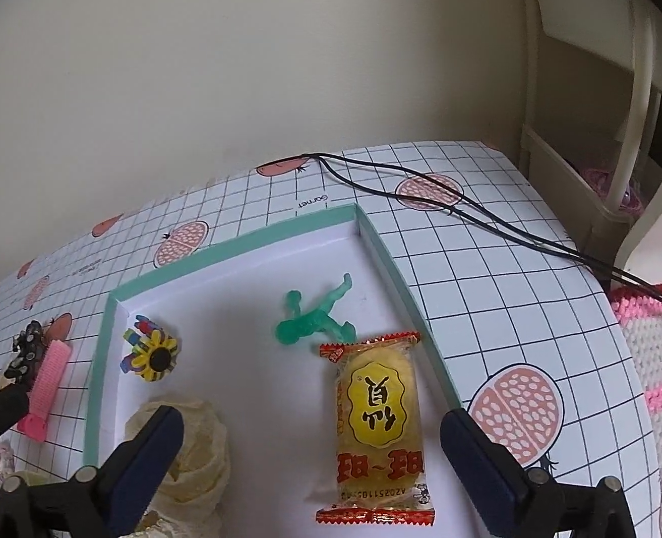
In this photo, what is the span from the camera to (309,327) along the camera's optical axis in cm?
18.7

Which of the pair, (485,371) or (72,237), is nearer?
(485,371)

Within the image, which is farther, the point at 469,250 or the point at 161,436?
the point at 469,250

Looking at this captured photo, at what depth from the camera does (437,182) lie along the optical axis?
28.2cm

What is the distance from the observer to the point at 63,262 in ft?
1.19

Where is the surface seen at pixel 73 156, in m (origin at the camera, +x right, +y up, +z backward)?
(-0.407, 0.207, -0.354)

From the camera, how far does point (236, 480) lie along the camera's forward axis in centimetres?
13.9

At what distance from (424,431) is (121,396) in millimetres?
218

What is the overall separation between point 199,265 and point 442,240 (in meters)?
0.20

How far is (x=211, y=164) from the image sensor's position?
1.360 ft

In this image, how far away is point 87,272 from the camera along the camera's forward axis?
1.047 ft

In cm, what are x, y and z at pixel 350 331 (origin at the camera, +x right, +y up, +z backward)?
(1.1, -3.5, -17.3)

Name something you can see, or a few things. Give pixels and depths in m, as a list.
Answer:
- snack pack (377, 429): 0.127 m
- tray (223, 252): 0.240 m

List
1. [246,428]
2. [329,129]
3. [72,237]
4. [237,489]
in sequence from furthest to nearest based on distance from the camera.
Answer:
[72,237] > [329,129] > [246,428] > [237,489]

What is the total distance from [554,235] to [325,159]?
0.26 meters

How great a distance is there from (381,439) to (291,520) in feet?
0.22

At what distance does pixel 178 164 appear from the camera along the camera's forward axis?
0.41 meters

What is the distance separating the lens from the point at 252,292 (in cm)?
23.2
